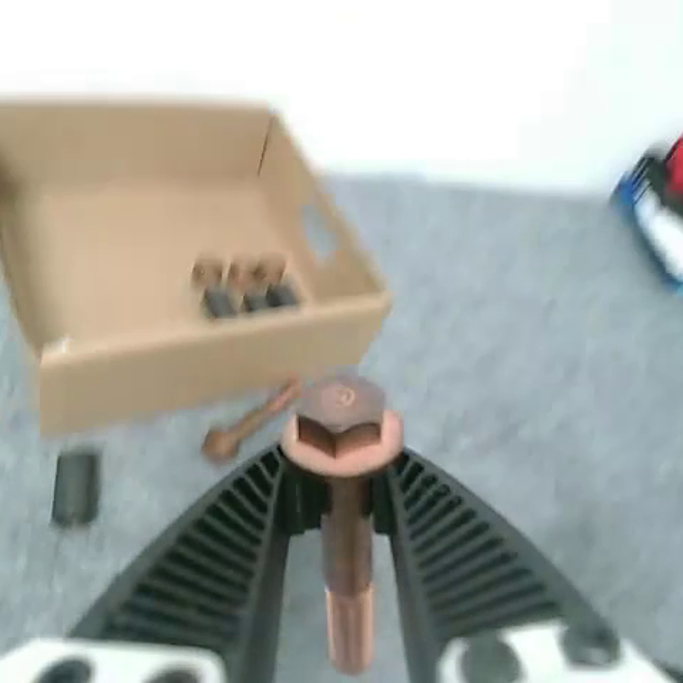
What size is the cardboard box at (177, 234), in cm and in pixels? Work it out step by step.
Physical size ≈ 20.0 cm
Edge pixels: (2, 271), (331, 202)
Size in pixels = √((331 - 2)² + (271 - 202)²) = 336 px
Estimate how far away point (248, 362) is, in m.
0.356
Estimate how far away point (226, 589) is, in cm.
8.9
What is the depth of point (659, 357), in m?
0.557
